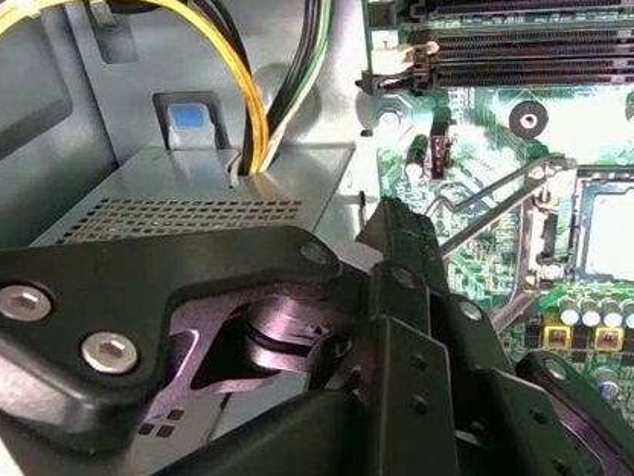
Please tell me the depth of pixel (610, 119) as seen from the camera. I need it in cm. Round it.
About 18 cm
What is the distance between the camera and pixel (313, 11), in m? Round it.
About 0.18 m
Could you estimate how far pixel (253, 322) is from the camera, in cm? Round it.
About 11 cm
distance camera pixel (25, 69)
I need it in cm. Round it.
About 20 cm
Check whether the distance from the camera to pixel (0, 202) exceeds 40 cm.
No
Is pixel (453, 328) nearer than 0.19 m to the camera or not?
Yes
